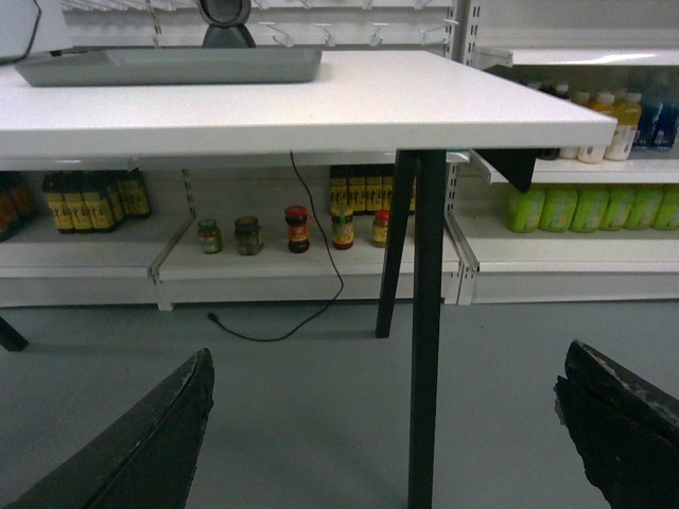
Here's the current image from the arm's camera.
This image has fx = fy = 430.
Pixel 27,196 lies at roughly 1.51 meters from the camera.
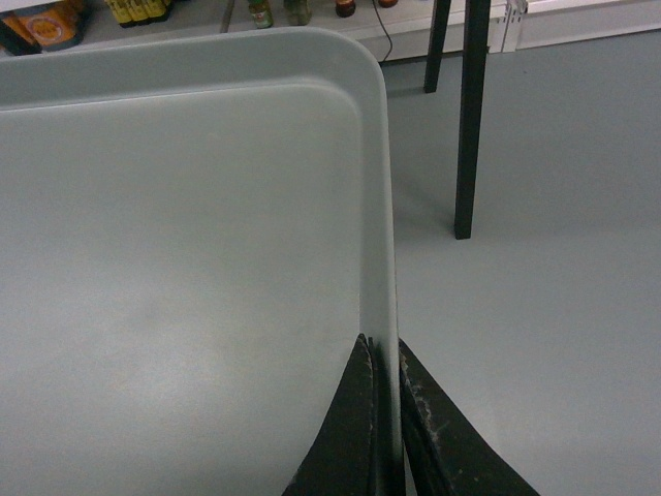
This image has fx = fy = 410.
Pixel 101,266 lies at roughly 0.12 meters from the camera.
